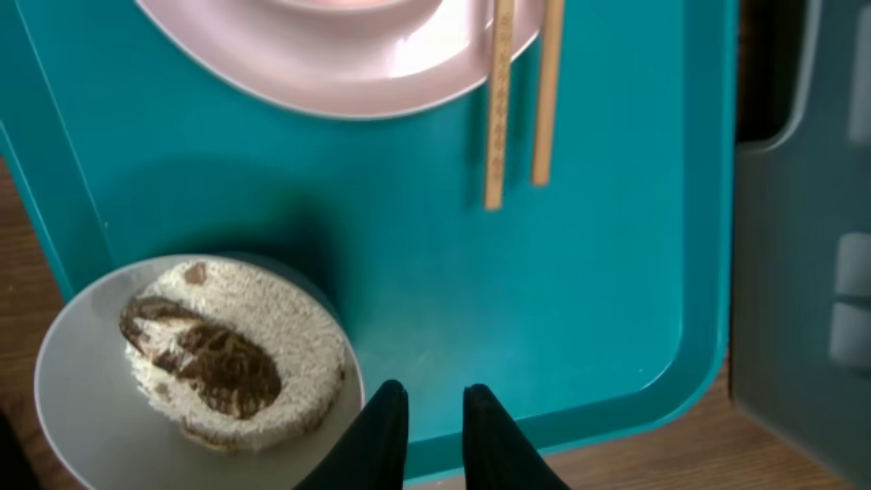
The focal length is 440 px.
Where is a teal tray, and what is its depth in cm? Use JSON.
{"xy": [551, 298], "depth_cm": 22.6}
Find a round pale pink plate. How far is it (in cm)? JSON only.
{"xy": [388, 61], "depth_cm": 18.2}
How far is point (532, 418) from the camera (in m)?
0.243
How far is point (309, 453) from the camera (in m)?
0.210
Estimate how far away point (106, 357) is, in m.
0.184
